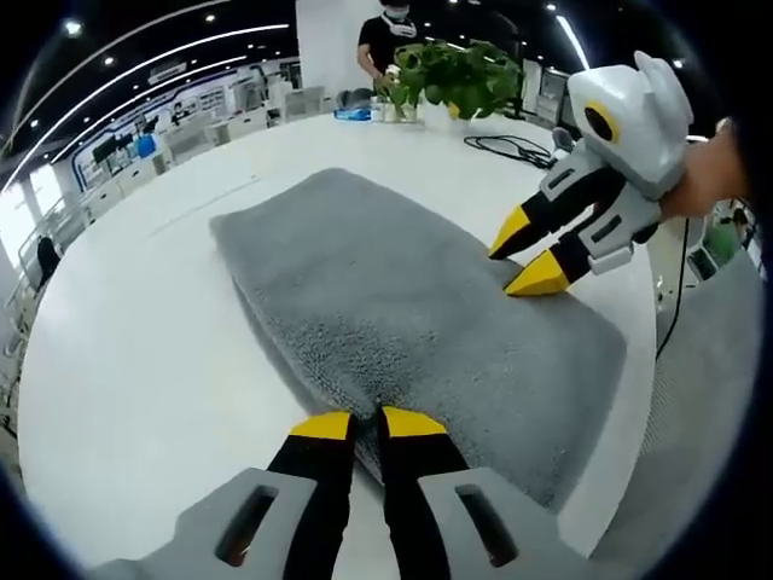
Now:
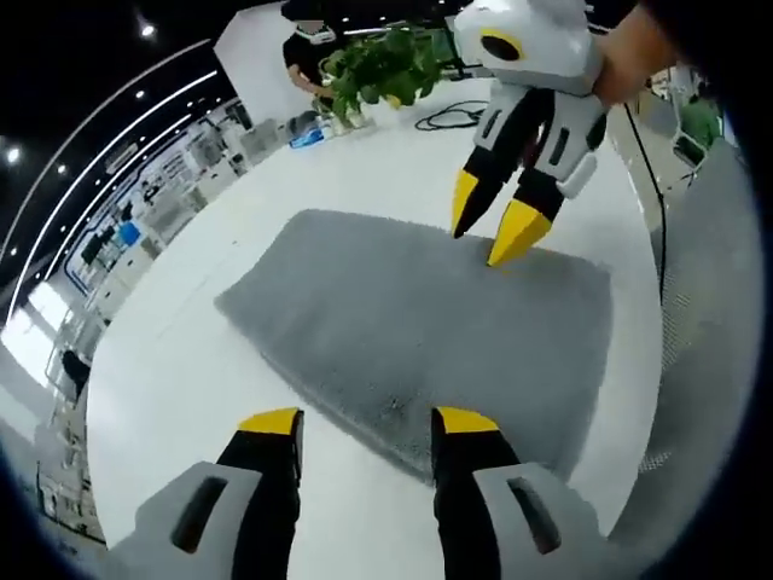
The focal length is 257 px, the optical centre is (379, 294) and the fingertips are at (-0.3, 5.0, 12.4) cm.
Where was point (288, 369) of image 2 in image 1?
[262, 310]
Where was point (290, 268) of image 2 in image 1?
[305, 213]
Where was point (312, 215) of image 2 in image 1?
[340, 175]
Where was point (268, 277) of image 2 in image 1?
[276, 218]
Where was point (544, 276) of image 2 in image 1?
[560, 321]
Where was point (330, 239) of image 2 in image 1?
[356, 201]
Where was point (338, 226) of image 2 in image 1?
[365, 194]
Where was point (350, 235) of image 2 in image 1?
[379, 203]
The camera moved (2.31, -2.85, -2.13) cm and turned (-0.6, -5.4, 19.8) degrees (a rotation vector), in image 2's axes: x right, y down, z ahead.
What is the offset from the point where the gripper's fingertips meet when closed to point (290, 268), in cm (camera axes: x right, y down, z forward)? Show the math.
Same point in image 1: (305, 213)
Lens distortion: small
With the camera's turn undone = (305, 213) rotated by (0.6, 5.4, -19.8) degrees = (307, 237)
Parallax in y = 237 - 268 = -31 px
Pixels from centre = 237 - 294 = -57 px
Depth = (focal length * move down - pixels from centre * move ahead) / parallax = (257 * (-2.85) - (-57) * (-2.13)) / (-31) = (-732.45 - 121.41) / (-31) = -853.86 / (-31) = 27.5 cm
Right of the camera ≈ -9.9 cm
Down from the camera ≈ -2.9 cm
Offset = (right, down, depth) - fingertips = (-9.9, -2.9, 27.5) - (-0.3, 5.0, 12.4) = (-9.6, -7.9, 15.1) cm
Would the fingertips close on that exact spot? no
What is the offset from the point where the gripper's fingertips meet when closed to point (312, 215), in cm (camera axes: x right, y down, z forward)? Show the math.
Same point in image 1: (340, 175)
Lens distortion: too large to triangulate
Depth ≈ 32.2 cm
Right of the camera ≈ -8.9 cm
Down from the camera ≈ -10.4 cm
Offset = (right, down, depth) - fingertips = (-8.9, -10.4, 32.2) - (-0.3, 5.0, 12.4) = (-8.6, -15.4, 19.8) cm
Would the fingertips close on that exact spot? no
